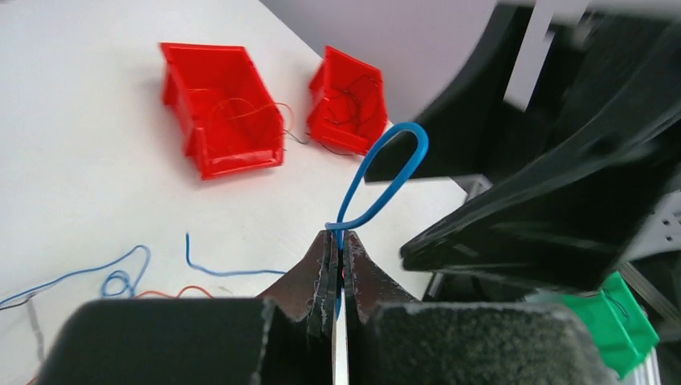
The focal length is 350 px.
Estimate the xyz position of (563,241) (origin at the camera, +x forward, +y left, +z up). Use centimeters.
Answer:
(14.2, -9.0, -1.8)

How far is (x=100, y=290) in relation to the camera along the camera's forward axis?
13.71 inches

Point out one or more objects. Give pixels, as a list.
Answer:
- thin blue wire (412, 127)

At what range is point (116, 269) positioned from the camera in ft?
1.192

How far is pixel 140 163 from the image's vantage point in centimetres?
43.1

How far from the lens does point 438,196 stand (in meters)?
0.694

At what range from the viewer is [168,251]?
0.398 m

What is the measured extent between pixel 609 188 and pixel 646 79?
3.9 cm

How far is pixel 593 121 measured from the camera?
0.397 ft

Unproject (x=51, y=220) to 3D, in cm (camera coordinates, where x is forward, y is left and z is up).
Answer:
(35.6, 30.4, -2.5)

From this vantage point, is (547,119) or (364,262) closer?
(364,262)

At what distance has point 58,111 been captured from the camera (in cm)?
41.3

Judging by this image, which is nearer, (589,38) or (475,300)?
(589,38)

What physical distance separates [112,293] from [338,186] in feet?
1.109

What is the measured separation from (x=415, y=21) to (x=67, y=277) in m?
0.657

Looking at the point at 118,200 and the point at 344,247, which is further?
the point at 118,200

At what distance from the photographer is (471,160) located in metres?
0.218

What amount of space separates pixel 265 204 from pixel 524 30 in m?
0.386
